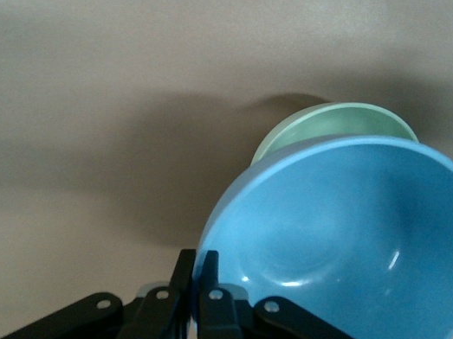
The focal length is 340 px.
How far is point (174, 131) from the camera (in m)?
0.267
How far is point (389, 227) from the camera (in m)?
0.191
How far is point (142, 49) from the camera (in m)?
0.242
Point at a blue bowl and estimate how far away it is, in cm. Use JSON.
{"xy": [365, 229], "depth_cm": 19.5}
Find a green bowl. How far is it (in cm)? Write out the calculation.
Pixel: (333, 118)
Endpoints: (265, 136), (401, 118)
Size in the image = sqrt((401 - 265)**2 + (136 - 118)**2) = 137 px
True size ~ 9.1 cm
Depth = focal length * true size / size in the image = 340 * 9.1 / 137 = 22.6 cm
